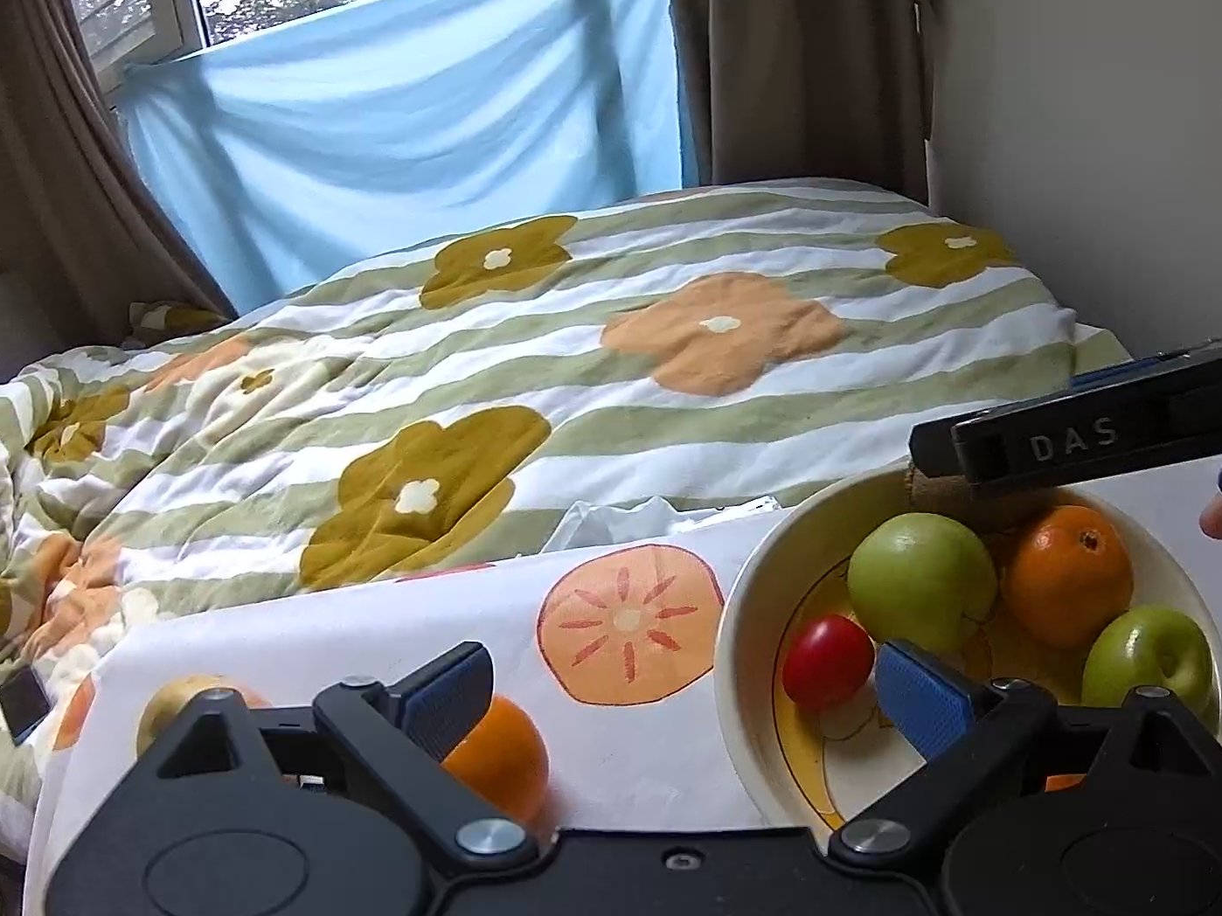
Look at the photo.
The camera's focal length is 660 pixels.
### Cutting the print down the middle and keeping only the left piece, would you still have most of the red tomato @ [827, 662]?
no

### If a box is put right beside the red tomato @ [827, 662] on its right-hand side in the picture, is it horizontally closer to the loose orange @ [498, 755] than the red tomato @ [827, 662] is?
no

